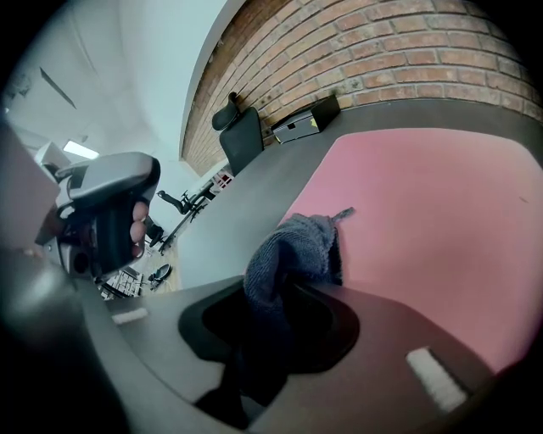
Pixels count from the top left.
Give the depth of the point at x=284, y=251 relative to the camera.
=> I'd estimate 3 inches.
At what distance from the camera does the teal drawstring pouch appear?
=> I can't spot any teal drawstring pouch.
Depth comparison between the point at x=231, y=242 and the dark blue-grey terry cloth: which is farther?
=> The point at x=231, y=242, I'd say.
